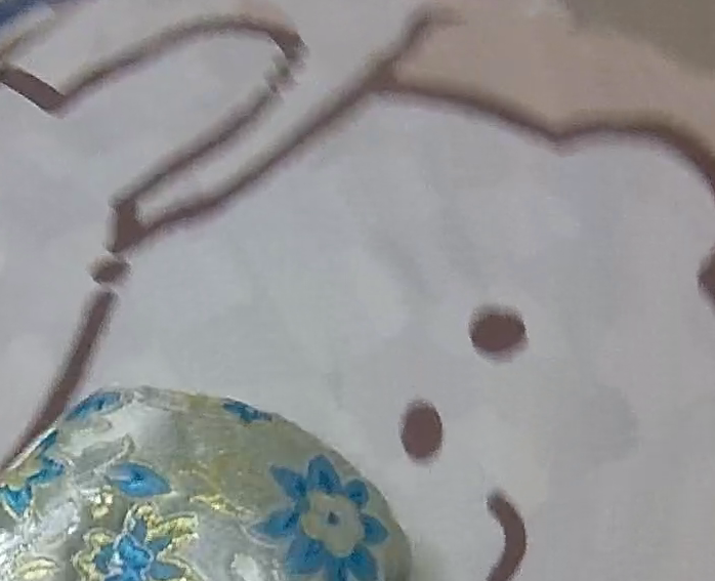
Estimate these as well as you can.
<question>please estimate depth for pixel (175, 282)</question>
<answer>Approximately 0.273 m.</answer>
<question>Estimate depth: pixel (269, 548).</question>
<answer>Approximately 0.112 m.</answer>
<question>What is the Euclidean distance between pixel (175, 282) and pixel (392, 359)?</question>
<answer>Approximately 0.085 m.</answer>
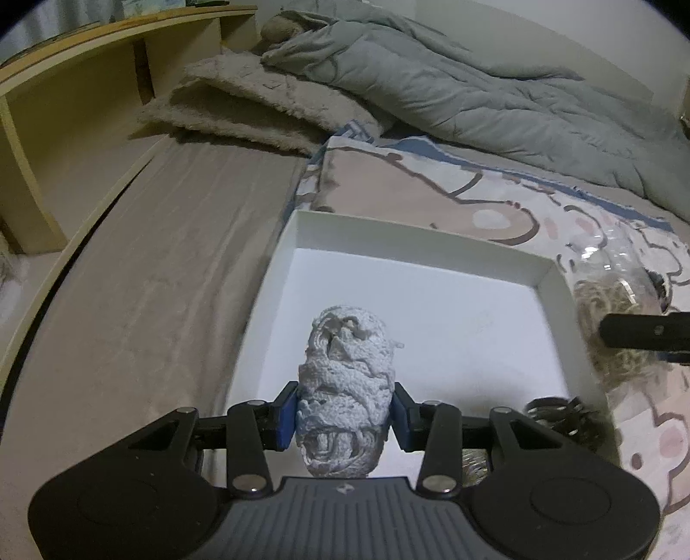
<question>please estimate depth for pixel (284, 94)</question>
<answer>Approximately 0.472 m.</answer>
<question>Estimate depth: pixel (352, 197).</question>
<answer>Approximately 0.406 m.</answer>
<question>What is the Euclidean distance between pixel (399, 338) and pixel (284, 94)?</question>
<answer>Approximately 0.481 m.</answer>
